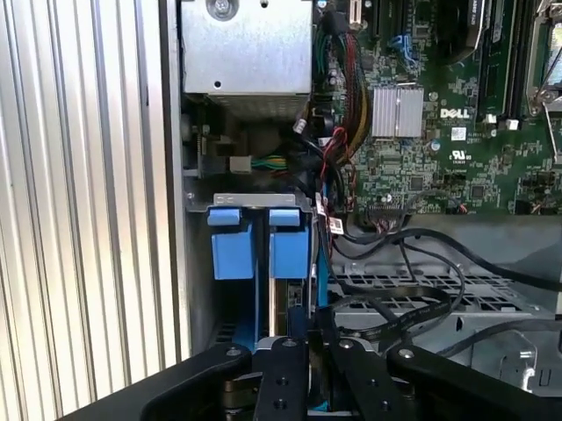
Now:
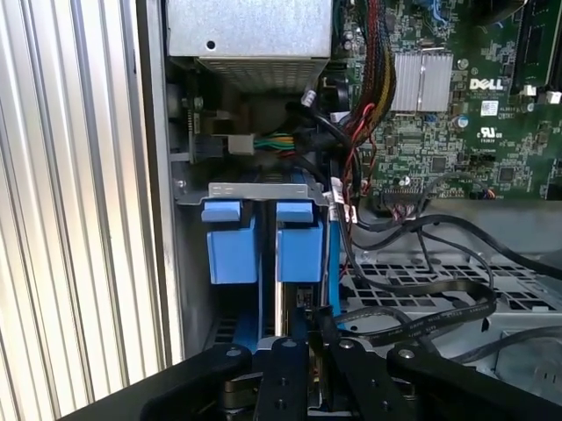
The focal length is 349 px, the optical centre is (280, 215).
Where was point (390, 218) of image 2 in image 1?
[375, 232]
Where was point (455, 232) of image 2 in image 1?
[434, 245]
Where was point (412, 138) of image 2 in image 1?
[392, 160]
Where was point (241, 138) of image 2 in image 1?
[240, 158]
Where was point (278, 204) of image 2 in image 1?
[271, 211]
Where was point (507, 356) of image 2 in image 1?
[478, 351]
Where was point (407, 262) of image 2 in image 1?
[392, 273]
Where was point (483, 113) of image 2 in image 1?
[453, 138]
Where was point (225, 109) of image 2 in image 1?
[227, 135]
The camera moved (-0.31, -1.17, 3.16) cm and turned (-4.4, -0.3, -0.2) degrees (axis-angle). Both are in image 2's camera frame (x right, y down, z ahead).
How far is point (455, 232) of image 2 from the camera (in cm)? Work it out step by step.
Match in image 1: (434, 245)
Lens distortion: small
Without the rotation = (434, 245) rotated by (4.4, 0.3, 0.2) degrees = (436, 219)
Shift in x = 436 - 455 = -19 px
Pixels from centre = 436 - 280 = 156 px
Depth = (focal length × move right - pixels from centre × move ahead) / shift = (349 × (-0.31) - 156 × 3.16) / (-19) = (-108.19 - 492.96) / (-19) = -601.15 / (-19) = 31.6 cm
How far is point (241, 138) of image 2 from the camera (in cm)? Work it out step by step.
Match in image 1: (240, 158)
Lens distortion: small
Without the rotation = (240, 158) rotated by (4.4, 0.3, 0.2) degrees = (241, 130)
Shift in y = 130 - 138 = -8 px, too small to triangulate
Depth ≈ 20.0 cm
